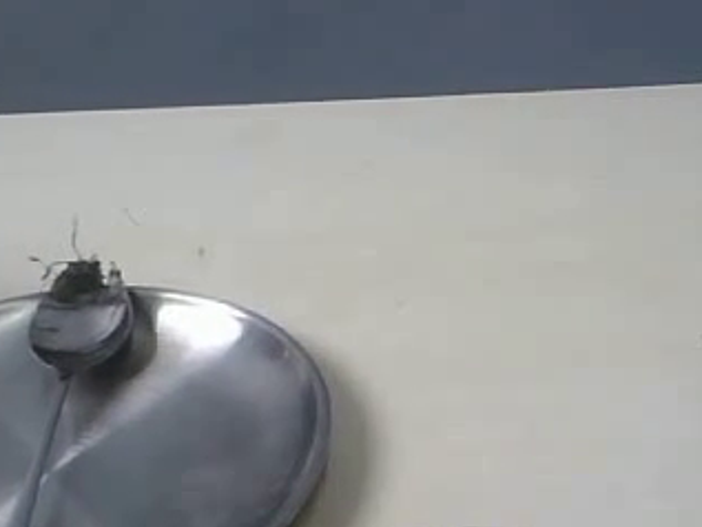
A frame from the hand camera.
Of the two, the point at column 147, row 514 and the point at column 359, row 54, which one is farther back?
the point at column 359, row 54
Estimate how far from the lens the point at column 585, row 105 is. I need it in inches.
approx. 25.8 in
Estimate the camera's range to the point at column 71, row 517. I need it in inches.
approx. 14.9 in
Report the depth value at the point at column 87, row 388. I need it in inches.
approx. 17.0 in
Distance of the point at column 596, row 311 from the lens (inches)?
approx. 18.5 in
